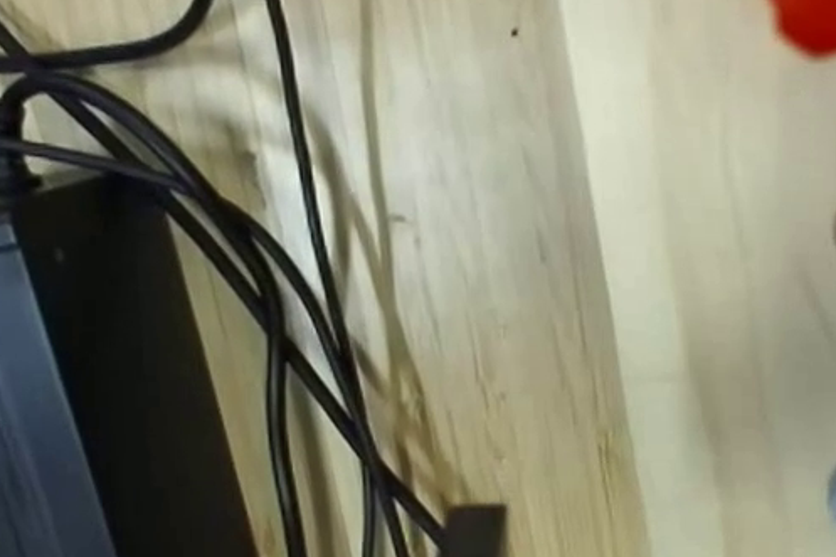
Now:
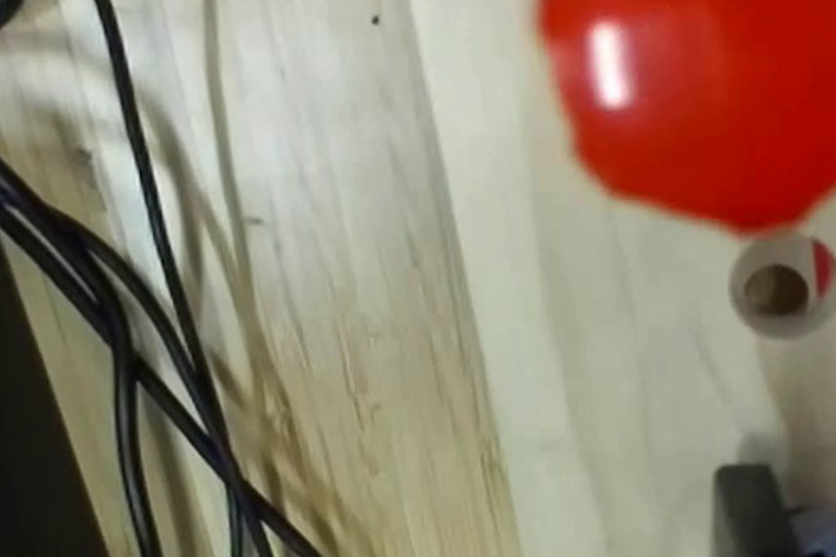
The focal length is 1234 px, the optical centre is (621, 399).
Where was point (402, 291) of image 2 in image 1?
[530, 286]
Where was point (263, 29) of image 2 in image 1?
[413, 42]
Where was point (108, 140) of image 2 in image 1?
[271, 143]
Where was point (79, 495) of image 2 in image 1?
[229, 473]
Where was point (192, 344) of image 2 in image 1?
[338, 329]
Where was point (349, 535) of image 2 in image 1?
hidden
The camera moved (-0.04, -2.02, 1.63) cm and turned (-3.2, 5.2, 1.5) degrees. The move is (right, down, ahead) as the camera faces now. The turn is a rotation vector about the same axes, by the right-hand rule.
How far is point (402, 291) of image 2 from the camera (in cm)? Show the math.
Match in image 1: (530, 286)
Lens distortion: small
With the camera's turn undone = (530, 286) rotated by (3.2, -5.2, -1.5) degrees = (411, 218)
Disparity in y = 218 − 291 = -73 px
Pixels from centre = 218 − 399 = -181 px
Depth = (focal length × move down − pixels from centre × move ahead) / disparity = (1234 × (-2.02) − (-181) × 1.63) / (-73) = (-2492.68 − (-295.03)) / (-73) = -2197.65 / (-73) = 30.1 cm
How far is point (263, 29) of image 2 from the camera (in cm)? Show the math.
Match in image 1: (413, 42)
Lens distortion: small
With the camera's turn undone = (413, 42) rotated by (3.2, -5.2, -1.5) degrees = (280, -35)
Disparity in y = -35 − 29 = -64 px
Pixels from centre = -35 − 399 = -434 px
Depth = (focal length × move down − pixels from centre × move ahead) / disparity = (1234 × (-2.02) − (-434) × 1.63) / (-64) = (-2492.68 − (-707.42)) / (-64) = -1785.26 / (-64) = 27.9 cm
